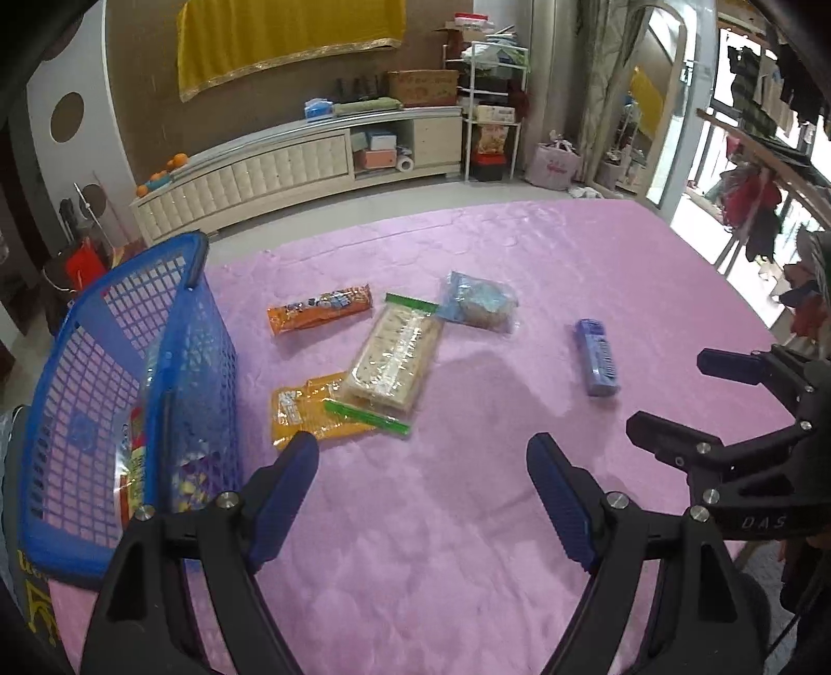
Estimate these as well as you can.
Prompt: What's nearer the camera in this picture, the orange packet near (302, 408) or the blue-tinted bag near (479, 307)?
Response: The orange packet

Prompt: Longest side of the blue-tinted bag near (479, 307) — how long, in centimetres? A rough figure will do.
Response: Approximately 8 centimetres

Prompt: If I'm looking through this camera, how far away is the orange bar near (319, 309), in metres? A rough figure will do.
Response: Approximately 0.29 metres

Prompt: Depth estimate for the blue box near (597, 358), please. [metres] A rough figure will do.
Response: Approximately 0.26 metres

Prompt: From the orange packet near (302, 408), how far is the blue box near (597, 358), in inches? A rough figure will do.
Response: Approximately 10 inches

